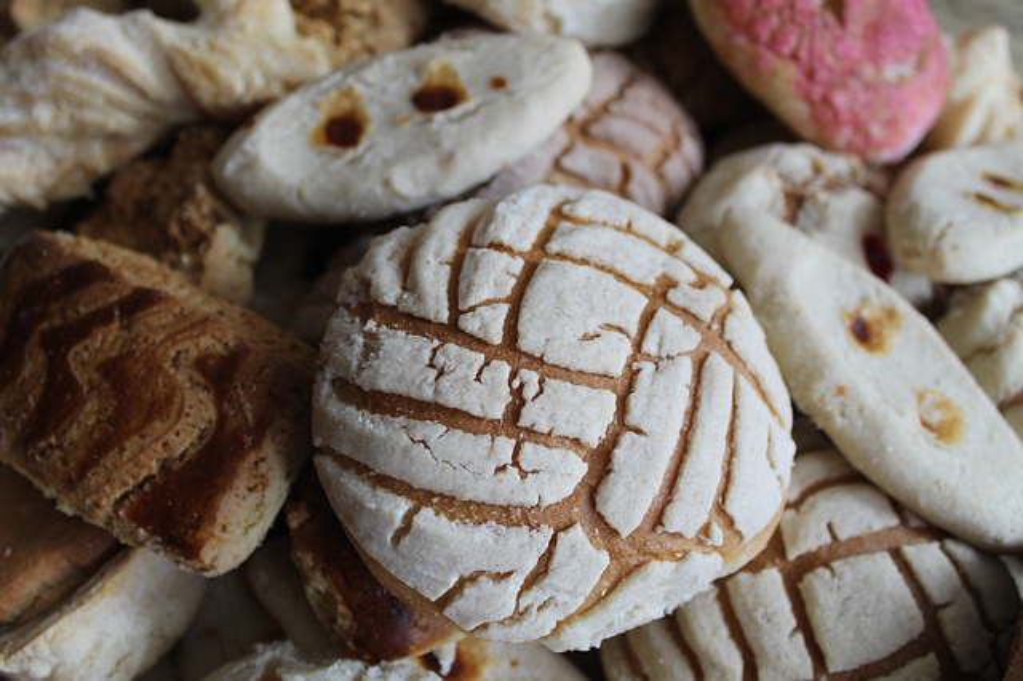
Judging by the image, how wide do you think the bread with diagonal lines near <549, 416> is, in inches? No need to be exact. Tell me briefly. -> That'd be about 4 in.
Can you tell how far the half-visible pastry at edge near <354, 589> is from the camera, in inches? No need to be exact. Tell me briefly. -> I'd estimate 12 in.
